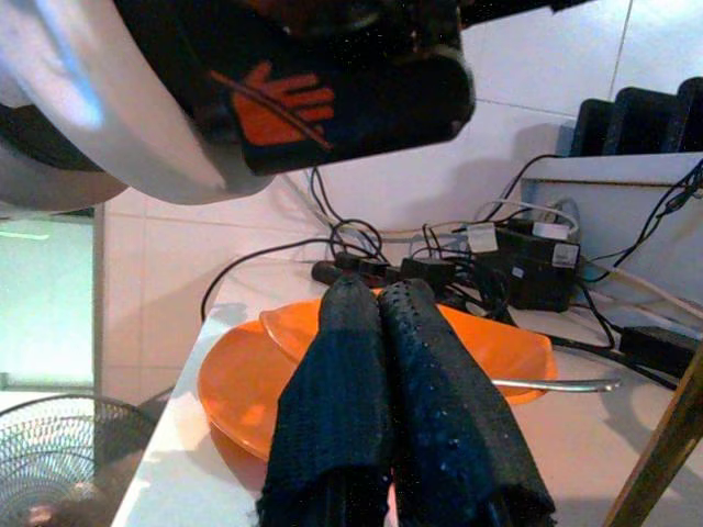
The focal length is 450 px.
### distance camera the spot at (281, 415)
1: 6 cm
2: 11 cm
1: 6 cm

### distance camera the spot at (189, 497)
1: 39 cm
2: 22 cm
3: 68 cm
2: 22 cm

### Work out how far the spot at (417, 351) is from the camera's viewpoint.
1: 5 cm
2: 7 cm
2: 7 cm

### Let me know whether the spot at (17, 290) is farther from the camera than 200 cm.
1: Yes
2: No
2: No

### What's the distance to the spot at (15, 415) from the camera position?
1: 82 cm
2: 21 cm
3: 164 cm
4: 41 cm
1: 82 cm

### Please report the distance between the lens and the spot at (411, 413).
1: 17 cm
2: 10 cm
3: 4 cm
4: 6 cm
4: 6 cm

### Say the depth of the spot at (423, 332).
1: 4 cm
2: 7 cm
2: 7 cm

